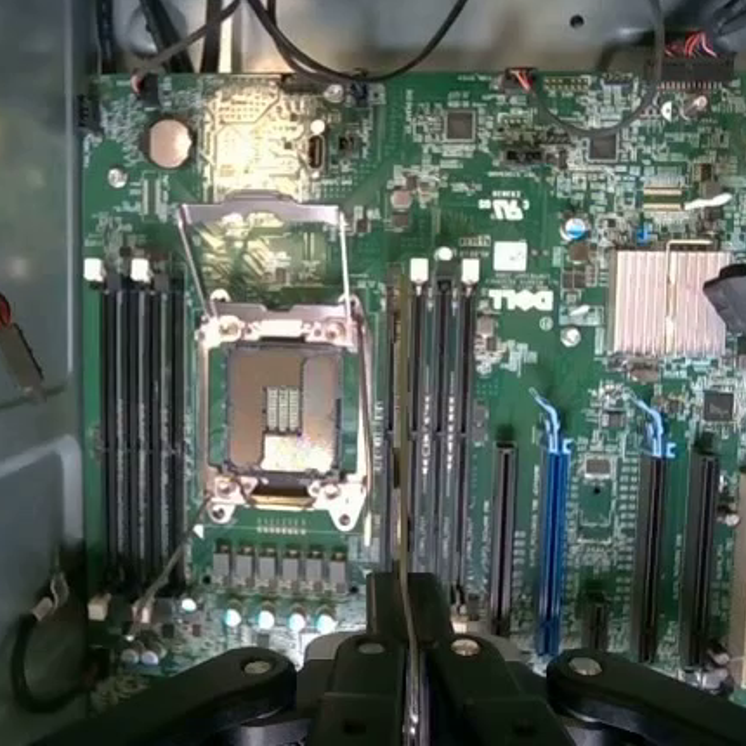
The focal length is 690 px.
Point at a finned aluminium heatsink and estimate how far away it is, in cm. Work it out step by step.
Pixel: (661, 313)
Opposite edges: (666, 357), (671, 246)
Size in pixels = √((671 - 666)² + (357 - 246)²) = 111 px
Actual size ≈ 4.5 cm
Depth = focal length · actual size / size in pixels = 690 · 4.5 / 111 = 28.0 cm
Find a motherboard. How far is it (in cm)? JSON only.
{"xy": [365, 221], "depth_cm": 29.1}
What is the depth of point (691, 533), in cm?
28.4
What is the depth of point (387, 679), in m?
0.096
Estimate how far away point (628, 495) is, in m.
0.290
